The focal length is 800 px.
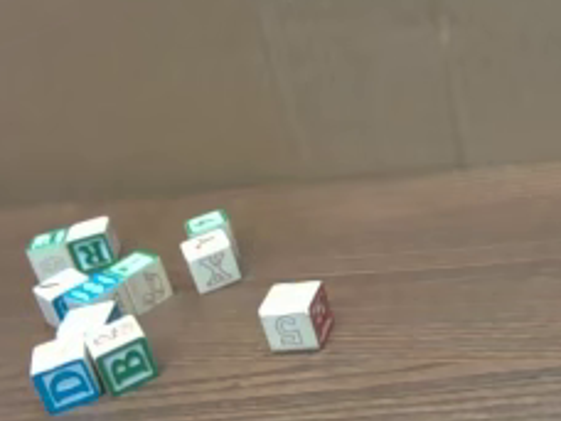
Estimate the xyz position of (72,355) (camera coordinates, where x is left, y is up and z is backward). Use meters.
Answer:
(0.116, -0.083, -0.481)

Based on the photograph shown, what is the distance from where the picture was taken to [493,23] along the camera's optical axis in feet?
1.885

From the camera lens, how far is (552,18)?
55.4 centimetres

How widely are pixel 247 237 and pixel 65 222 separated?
23.2 cm

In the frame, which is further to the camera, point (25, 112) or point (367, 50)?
point (25, 112)

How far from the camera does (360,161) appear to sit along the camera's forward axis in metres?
0.678

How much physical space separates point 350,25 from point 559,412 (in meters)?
0.365

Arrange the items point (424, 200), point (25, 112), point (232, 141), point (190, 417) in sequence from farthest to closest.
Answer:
point (25, 112), point (232, 141), point (424, 200), point (190, 417)

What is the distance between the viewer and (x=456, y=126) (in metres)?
0.625

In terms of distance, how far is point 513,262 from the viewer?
48.9 cm

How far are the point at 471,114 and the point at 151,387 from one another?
0.316m

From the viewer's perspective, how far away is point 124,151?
2.582ft

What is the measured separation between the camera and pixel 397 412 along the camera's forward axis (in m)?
0.394

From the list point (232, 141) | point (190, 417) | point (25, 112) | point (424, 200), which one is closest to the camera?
point (190, 417)

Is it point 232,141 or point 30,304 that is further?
point 232,141

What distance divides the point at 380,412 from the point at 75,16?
1.612 ft

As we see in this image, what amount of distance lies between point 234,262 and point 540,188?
0.228 meters

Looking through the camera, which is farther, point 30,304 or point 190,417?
point 30,304

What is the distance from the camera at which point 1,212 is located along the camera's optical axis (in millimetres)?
863

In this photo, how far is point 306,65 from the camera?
25.86 inches

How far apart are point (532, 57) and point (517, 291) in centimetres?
20.4

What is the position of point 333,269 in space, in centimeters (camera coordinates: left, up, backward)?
(-3.8, -4.0, -54.8)

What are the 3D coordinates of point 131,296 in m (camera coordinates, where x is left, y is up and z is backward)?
(0.096, -0.057, -0.554)
